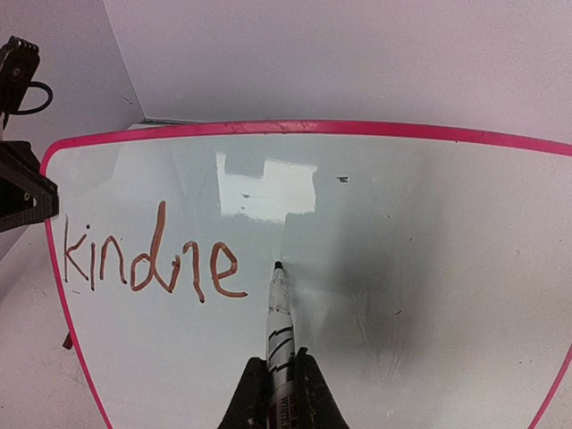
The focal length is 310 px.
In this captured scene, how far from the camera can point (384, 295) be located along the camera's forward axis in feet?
0.44

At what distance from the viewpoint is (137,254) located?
15.6 cm

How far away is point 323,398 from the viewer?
67 mm

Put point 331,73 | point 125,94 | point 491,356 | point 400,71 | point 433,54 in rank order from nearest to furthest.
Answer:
point 491,356 → point 433,54 → point 400,71 → point 331,73 → point 125,94

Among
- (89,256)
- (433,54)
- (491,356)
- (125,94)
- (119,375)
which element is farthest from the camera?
(125,94)

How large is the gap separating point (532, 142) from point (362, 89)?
43.2 centimetres

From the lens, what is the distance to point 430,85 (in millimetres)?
429

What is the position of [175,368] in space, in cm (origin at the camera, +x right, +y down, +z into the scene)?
(-6.5, 9.6, 17.0)

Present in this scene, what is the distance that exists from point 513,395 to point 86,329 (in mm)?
292

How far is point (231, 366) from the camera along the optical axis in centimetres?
16.1

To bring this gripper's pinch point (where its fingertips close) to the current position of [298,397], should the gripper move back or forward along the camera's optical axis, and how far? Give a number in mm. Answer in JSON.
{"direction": "back", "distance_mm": 25}

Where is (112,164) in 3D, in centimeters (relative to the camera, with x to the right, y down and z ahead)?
(-8.9, -2.7, 14.8)

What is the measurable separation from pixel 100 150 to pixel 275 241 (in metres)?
0.11

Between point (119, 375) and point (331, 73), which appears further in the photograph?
point (331, 73)

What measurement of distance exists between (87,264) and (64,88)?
620mm

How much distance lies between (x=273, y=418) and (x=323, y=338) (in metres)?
0.09

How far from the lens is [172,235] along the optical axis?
0.489ft

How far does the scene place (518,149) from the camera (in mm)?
108

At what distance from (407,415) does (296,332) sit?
92mm

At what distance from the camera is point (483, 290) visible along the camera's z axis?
0.410 ft

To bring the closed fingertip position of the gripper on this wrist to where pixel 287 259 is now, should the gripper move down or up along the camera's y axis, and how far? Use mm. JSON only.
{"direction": "up", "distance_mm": 31}

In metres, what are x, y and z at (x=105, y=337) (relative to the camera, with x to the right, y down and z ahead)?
(-0.120, 0.084, 0.177)

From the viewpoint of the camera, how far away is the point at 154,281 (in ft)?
0.52

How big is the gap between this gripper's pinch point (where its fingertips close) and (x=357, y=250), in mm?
62

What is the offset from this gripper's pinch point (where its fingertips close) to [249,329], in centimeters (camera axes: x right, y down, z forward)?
(-1.7, 0.8, 5.8)

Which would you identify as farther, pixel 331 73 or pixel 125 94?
pixel 125 94

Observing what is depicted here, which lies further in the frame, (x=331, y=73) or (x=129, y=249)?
(x=331, y=73)
